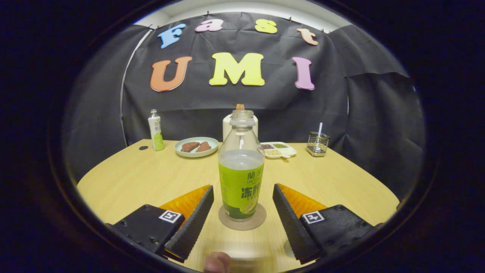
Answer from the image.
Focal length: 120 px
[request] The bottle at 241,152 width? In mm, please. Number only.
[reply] 53
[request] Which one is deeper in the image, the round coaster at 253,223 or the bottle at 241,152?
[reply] round coaster
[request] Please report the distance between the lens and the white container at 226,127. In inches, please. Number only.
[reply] 14.9
